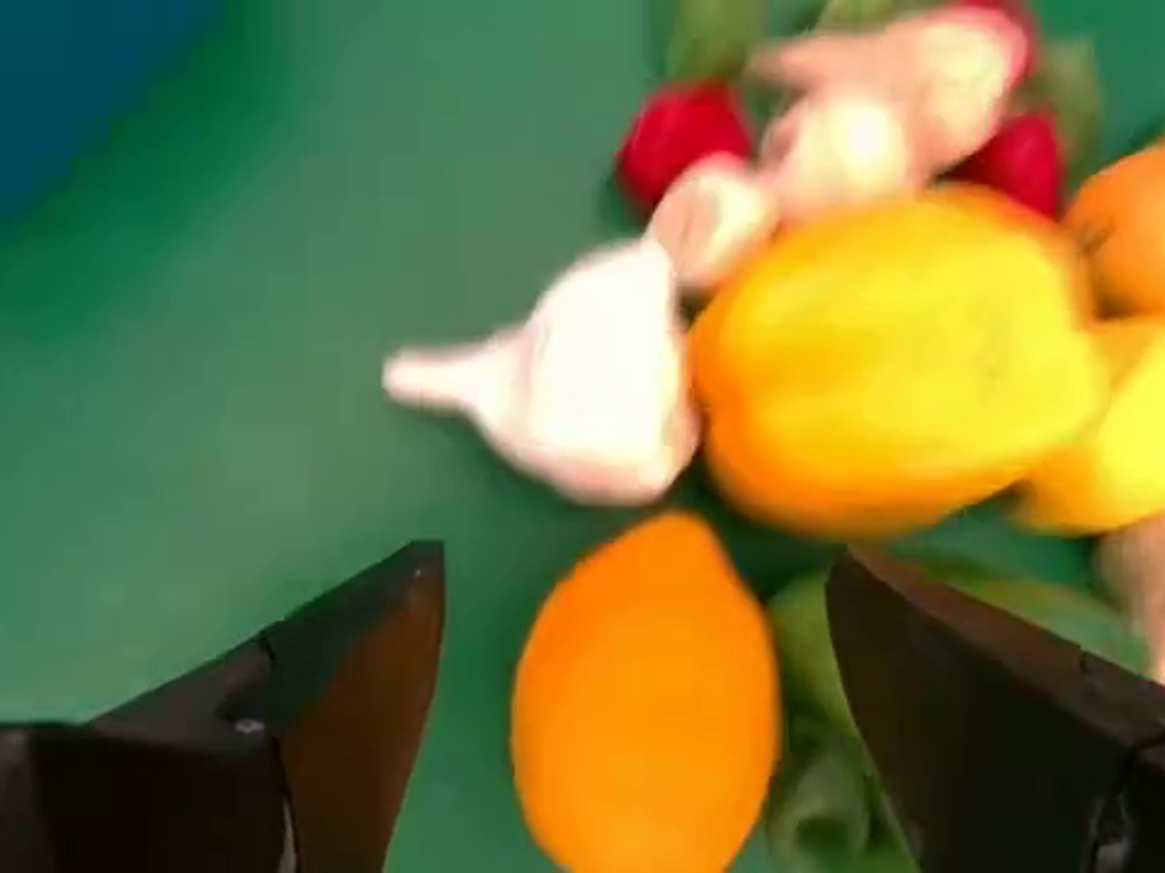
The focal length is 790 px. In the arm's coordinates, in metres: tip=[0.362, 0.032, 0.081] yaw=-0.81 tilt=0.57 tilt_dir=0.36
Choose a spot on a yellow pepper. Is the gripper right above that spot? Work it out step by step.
Yellow pepper: pixel (889, 352)
Spot straight below the gripper: (495, 580)
Gap right in the picture ≈ 0.065 m
Gap up in the picture ≈ 0.044 m
Picture right, in the arm's axes = (cos(yaw), sin(yaw)) = (cos(-0.81), sin(-0.81)) = (0.689, -0.724)
Picture up, in the arm's axes = (-sin(yaw), cos(yaw)) = (0.724, 0.689)
Move = gap right * picture right + gap up * picture up = 0.065 * (0.689, -0.724) + 0.044 * (0.724, 0.689) = (0.077, -0.017) m
Goal = tip + move = (0.362, 0.032) + (0.077, -0.017) = (0.439, 0.015) m
Distance to move = sqrt(0.077^2 + (-0.017)^2) = 0.079 m
Lined up (within 0.02 m)? 0.079 >= 0.02, so no
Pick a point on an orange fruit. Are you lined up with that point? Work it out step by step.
Orange fruit: pixel (646, 692)
Spot straight below the gripper: (495, 580)
Gap right in the picture ≈ 0.017 m
Gap up in the picture ≈ -0.021 m
Picture right, in the arm's axes = (cos(yaw), sin(yaw)) = (cos(-0.81), sin(-0.81)) = (0.689, -0.724)
Picture up, in the arm's axes = (-sin(yaw), cos(yaw)) = (0.724, 0.689)
Move = gap right * picture right + gap up * picture up = 0.017 * (0.689, -0.724) + (-0.021) * (0.724, 0.689) = (-0.003, -0.027) m
Goal = tip + move = (0.362, 0.032) + (-0.003, -0.027) = (0.359, 0.005) m
Distance to move = sqrt((-0.003)^2 + (-0.027)^2) = 0.027 m
Lined up (within 0.02 m)? 0.027 >= 0.02, so no
